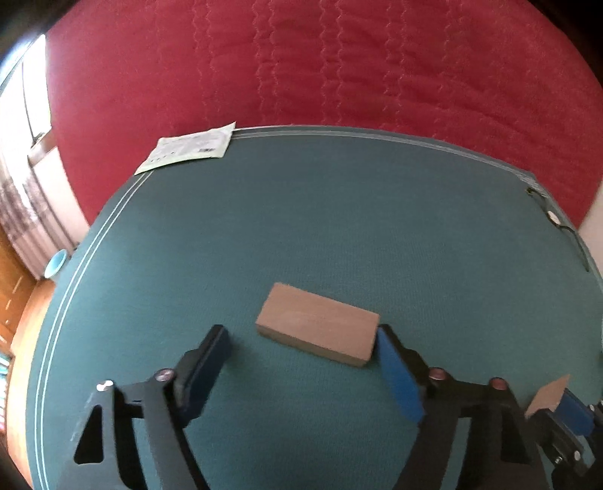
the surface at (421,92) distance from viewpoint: 26.7 cm
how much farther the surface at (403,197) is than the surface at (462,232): 2.7 cm
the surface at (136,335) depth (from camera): 12.0 cm
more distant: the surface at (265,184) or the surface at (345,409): The surface at (265,184)
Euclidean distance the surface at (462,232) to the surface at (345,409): 17.8 cm
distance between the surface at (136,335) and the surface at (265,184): 17.3 cm
